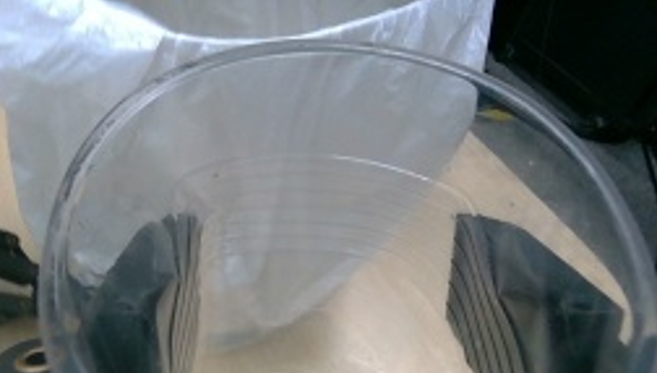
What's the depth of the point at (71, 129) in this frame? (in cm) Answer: 20.7
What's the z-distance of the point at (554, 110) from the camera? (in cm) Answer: 179.1
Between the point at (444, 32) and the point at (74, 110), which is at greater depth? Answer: point at (444, 32)
